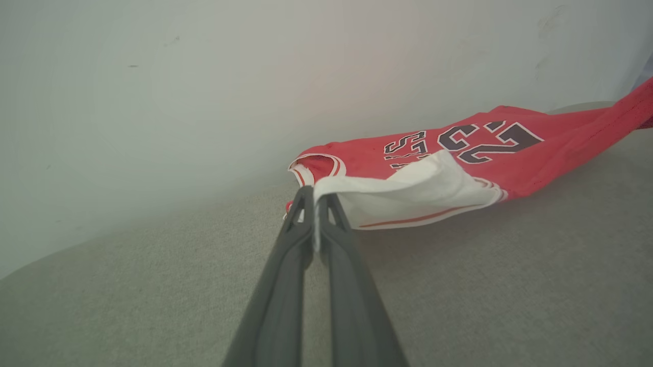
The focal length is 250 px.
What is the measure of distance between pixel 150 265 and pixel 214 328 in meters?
0.11

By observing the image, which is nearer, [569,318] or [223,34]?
[569,318]

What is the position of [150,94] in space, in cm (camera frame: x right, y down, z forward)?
(-22.4, -10.5, 31.4)

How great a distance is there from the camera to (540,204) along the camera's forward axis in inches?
9.38

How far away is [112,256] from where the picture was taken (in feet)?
0.84

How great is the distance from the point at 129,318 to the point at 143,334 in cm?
2.4

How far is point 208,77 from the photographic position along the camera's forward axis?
323mm

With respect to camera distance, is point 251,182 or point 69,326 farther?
point 251,182

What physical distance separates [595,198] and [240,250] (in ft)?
1.17

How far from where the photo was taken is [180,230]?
274 mm

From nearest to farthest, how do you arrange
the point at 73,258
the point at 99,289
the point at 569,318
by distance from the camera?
1. the point at 569,318
2. the point at 99,289
3. the point at 73,258

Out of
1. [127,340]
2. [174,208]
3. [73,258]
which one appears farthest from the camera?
[174,208]

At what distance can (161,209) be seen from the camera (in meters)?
0.38

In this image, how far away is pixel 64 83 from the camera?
27.9 cm

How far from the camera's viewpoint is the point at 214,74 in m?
0.32

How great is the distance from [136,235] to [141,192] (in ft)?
0.41

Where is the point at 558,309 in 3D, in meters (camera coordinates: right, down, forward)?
(0.165, 0.095, 0.166)

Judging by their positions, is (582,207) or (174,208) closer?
(582,207)

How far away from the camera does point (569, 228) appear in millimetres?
214

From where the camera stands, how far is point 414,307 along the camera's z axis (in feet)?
0.59

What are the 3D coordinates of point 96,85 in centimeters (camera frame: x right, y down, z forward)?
(-27.8, -11.0, 29.1)

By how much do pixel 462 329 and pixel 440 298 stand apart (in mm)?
23

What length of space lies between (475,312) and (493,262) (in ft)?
0.16
